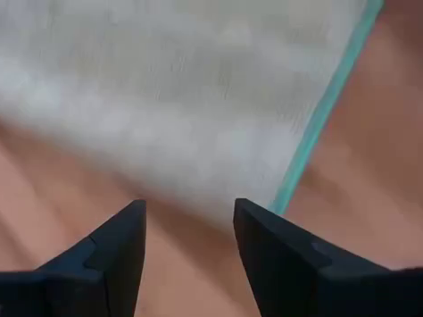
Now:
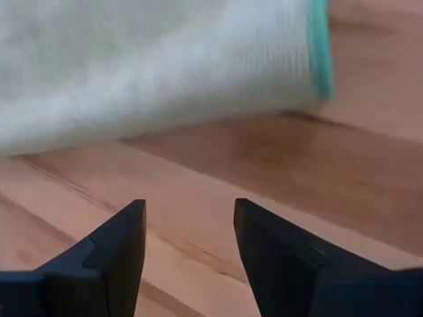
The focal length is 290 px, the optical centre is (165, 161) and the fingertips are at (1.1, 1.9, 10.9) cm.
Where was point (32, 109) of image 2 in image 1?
[16, 80]
